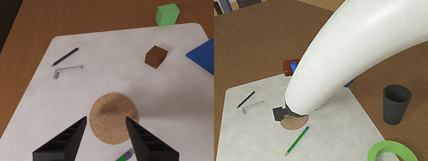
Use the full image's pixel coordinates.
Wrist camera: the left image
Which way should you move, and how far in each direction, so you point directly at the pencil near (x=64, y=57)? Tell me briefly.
I'd say 0.116 metres to the left and 0.121 metres up.
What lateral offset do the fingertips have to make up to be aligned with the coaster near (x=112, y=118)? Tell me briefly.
0.011 metres to the right.
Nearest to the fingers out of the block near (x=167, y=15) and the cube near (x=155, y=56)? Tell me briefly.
The cube — that one's closer.
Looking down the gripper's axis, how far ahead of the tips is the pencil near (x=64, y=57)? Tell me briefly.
Around 0.128 metres forward.
